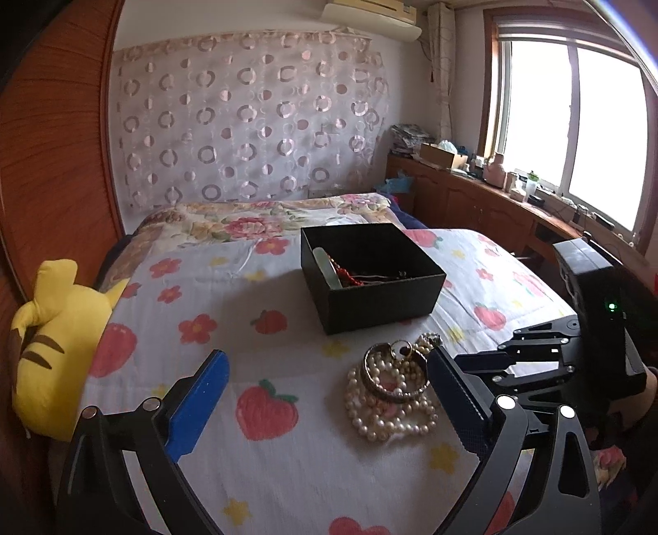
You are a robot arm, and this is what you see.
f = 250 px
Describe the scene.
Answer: A gripper reaches over a bed with a fruit-and-flower print sheet in a bedroom. Beaded jewelry and an open black box lie on the bed, with a yellow plush toy at the left. A bright window and a long wooden cabinet are on the right, and a circle-patterned curtain hangs on the back wall.
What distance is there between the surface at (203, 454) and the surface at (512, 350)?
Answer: 26.0 cm.
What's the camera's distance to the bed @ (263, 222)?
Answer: 114.5 cm.
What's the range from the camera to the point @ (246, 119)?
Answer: 159.9 cm.
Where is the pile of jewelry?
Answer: on the bed, between the gripper's jaws
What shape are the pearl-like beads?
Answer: round
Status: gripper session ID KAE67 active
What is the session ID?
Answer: The session ID is KAE67.
